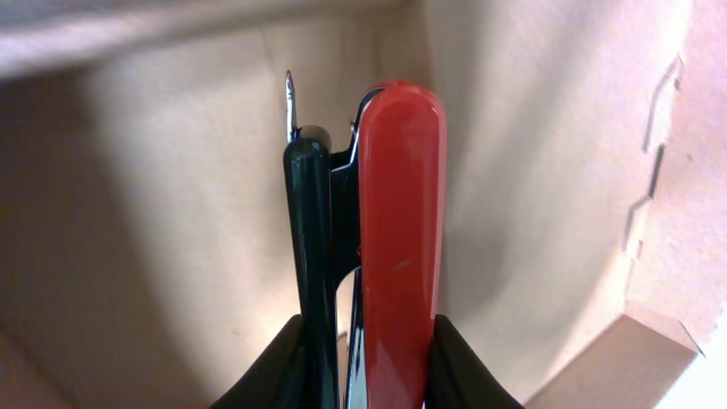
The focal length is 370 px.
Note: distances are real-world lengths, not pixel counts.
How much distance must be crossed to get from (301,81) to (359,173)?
121 millimetres

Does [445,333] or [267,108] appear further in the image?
[267,108]

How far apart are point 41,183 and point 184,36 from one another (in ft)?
0.24

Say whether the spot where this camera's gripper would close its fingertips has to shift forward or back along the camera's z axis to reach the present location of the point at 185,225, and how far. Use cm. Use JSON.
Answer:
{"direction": "forward", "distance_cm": 6.8}

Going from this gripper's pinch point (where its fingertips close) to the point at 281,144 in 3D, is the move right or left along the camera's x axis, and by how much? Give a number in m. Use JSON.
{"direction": "left", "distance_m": 0.040}

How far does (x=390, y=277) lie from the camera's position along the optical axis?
0.230ft

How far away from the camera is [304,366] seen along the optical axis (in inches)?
3.30

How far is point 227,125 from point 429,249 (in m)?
0.12

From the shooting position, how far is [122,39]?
5.11 inches

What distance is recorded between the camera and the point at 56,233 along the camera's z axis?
0.14 meters

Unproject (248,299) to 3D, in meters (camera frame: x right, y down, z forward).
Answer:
(-0.062, 0.050, 0.193)

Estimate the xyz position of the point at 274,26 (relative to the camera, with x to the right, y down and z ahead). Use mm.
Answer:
(-39, -76, 156)

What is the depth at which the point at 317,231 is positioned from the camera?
0.07m

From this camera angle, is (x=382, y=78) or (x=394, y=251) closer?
(x=394, y=251)

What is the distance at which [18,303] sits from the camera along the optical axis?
0.14 m

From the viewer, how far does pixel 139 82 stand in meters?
0.14

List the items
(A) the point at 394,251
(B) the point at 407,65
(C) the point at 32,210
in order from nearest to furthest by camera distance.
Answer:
1. (A) the point at 394,251
2. (C) the point at 32,210
3. (B) the point at 407,65

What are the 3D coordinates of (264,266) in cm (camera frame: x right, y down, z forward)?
(-5.3, 3.2, 19.2)

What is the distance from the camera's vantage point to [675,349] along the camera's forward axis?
0.19m

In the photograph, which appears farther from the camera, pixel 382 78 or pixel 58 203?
pixel 382 78

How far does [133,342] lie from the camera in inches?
6.62

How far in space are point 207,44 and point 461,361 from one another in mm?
144

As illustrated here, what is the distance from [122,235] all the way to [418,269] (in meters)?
0.14

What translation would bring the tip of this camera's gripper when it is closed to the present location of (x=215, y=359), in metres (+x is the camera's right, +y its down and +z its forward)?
(-0.079, 0.049, 0.100)

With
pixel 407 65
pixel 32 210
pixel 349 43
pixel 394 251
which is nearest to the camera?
pixel 394 251

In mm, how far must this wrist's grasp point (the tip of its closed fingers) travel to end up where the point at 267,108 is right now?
113
